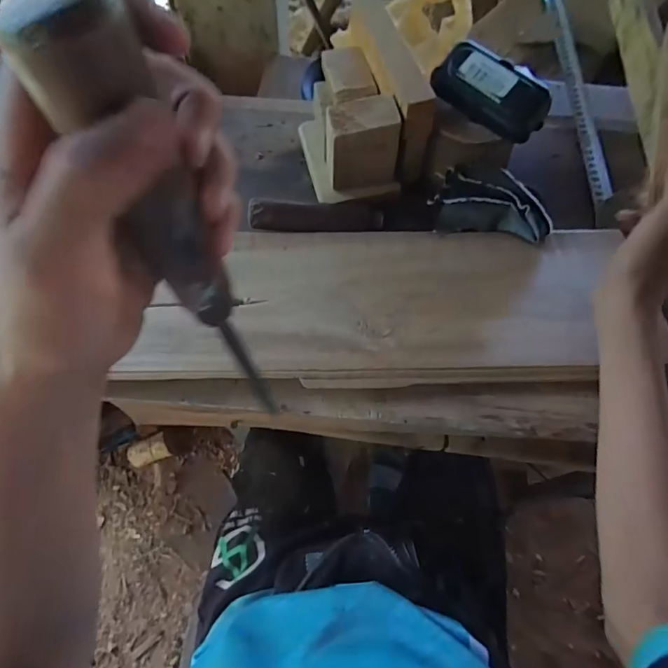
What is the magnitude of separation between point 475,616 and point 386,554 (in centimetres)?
9.6

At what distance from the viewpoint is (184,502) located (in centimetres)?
104.2

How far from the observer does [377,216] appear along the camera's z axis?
0.44 metres

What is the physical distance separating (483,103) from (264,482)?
1.502 ft

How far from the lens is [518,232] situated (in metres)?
0.42

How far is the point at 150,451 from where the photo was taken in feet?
3.52

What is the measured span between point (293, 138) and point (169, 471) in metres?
0.84

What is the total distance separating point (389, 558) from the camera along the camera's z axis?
1.217ft

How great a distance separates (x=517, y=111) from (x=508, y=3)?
1.43m

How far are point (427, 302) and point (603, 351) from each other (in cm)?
13.7

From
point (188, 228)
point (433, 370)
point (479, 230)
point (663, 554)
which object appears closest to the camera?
point (188, 228)

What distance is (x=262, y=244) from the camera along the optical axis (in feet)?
1.40

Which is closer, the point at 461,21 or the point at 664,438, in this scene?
the point at 664,438

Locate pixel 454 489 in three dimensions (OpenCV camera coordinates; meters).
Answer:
(0.146, 0.190, 0.549)

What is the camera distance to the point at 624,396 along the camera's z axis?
0.31 metres

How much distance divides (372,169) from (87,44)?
362mm

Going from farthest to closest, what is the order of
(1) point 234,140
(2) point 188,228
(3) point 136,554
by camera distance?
(3) point 136,554
(1) point 234,140
(2) point 188,228

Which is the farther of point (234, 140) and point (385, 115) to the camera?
point (234, 140)

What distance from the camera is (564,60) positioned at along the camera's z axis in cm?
56.6

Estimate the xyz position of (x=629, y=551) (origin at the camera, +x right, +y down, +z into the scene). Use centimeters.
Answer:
(19.3, 14.2, 29.4)

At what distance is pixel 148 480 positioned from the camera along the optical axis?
1.07 metres

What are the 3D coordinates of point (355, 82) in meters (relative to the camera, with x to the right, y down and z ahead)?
(0.021, -0.253, 0.453)
